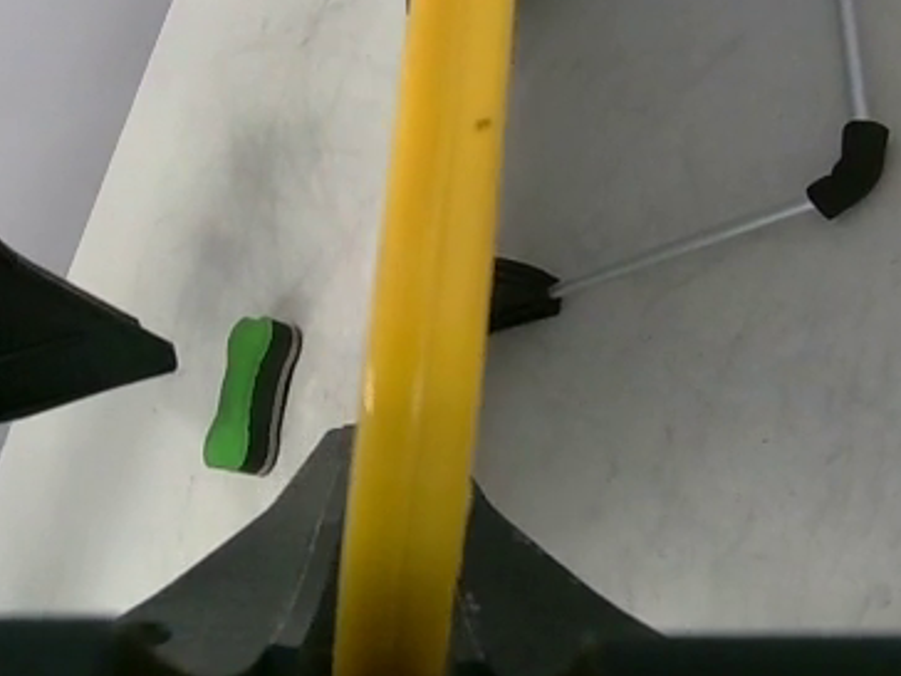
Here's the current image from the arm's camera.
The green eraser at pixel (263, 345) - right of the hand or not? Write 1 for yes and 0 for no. 0
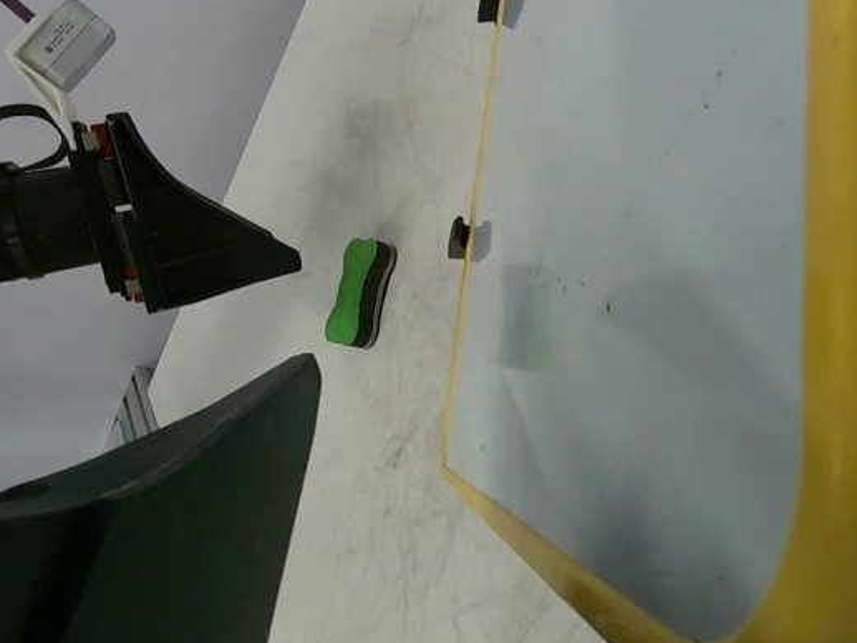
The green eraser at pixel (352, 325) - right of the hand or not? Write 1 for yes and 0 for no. 0
